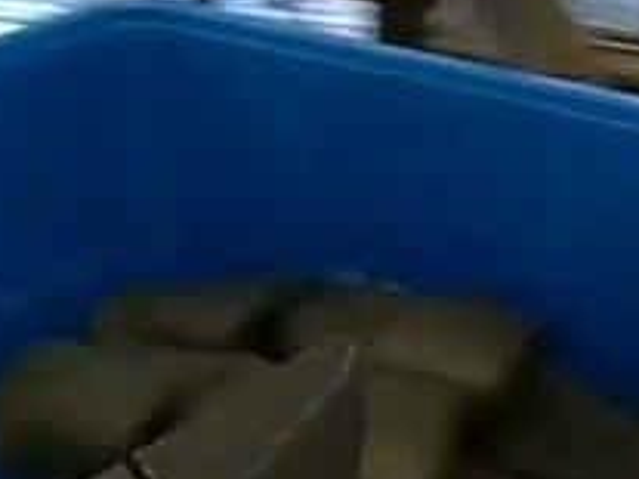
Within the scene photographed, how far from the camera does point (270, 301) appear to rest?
56.0 centimetres

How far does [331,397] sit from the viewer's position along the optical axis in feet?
0.308

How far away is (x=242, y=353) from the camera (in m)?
0.516

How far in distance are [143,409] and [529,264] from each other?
0.205 m

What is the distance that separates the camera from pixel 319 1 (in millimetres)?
1122

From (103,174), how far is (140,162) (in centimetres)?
2.3

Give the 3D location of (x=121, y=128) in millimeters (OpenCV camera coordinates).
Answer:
(-112, -66, 609)

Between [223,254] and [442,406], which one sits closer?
[442,406]

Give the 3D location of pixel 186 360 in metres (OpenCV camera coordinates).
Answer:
(-0.063, 0.059, 0.507)

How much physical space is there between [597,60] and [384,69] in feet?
1.683

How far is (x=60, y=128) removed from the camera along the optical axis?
0.576 meters

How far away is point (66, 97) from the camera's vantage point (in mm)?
573

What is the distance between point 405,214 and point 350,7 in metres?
0.608

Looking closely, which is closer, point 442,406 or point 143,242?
point 442,406

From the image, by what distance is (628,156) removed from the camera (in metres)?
0.469

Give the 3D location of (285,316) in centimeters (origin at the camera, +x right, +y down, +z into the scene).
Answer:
(-1.6, 4.1, 55.4)

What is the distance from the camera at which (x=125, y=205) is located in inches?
24.66

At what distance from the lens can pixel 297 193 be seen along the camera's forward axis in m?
0.585

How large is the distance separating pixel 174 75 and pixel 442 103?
0.564 feet

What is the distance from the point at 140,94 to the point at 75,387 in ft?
0.612
